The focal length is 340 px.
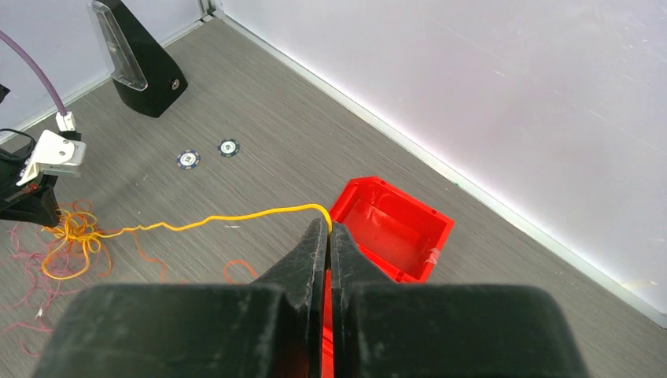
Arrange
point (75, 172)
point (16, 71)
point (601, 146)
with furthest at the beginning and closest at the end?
point (16, 71)
point (601, 146)
point (75, 172)

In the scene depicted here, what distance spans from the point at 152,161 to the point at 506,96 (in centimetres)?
59.9

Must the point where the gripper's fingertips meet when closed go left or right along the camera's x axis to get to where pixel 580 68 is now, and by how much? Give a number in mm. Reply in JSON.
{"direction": "right", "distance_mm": 294}

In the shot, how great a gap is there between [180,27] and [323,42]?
0.409 meters

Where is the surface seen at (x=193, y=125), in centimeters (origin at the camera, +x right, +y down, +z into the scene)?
(-27.4, -12.5, 65.5)

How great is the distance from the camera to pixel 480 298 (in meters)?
0.034

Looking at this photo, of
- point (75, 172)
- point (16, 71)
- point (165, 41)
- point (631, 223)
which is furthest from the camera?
point (165, 41)

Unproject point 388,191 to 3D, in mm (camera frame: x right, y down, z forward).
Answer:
(86, 3, 548)

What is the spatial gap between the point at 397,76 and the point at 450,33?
13.3 centimetres

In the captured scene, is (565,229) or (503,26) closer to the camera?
(503,26)

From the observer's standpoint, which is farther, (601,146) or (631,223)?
(631,223)

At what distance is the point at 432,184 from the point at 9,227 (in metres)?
0.715

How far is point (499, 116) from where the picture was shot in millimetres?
516

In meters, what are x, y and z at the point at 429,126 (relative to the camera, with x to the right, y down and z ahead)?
(0.174, -0.117, 0.627)

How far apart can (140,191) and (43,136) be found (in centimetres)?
19.6

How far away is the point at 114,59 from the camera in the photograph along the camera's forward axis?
572mm

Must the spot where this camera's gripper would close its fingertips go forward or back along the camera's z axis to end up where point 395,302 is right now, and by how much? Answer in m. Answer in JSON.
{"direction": "back", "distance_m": 0.116}

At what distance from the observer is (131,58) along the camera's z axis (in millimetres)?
569

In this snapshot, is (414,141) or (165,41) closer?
(414,141)

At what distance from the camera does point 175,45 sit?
2.461ft

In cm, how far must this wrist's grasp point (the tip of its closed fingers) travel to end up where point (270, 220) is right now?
44.3

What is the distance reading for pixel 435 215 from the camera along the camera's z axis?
20.49 inches

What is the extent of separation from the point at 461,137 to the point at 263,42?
493 mm

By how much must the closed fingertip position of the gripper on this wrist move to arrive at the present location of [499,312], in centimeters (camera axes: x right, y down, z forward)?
(1.9, -0.5, -11.7)

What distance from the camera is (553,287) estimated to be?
1.835 feet

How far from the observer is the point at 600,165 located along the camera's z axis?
0.464m

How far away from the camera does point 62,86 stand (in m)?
0.703
